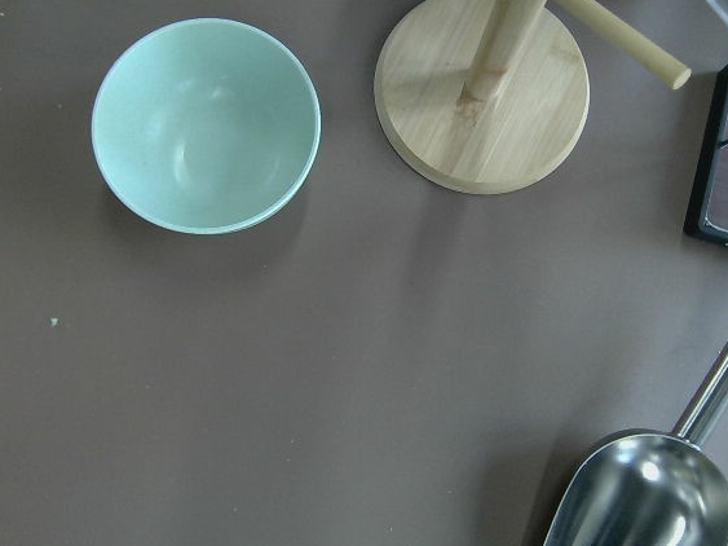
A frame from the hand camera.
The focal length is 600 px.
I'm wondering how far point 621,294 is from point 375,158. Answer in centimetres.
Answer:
19.3 centimetres.
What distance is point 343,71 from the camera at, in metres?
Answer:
0.427 metres.
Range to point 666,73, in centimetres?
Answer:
25.0 centimetres.
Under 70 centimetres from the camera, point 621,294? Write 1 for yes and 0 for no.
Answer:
1
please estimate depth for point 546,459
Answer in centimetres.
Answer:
38.8 centimetres.
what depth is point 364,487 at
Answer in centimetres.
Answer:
38.3 centimetres.
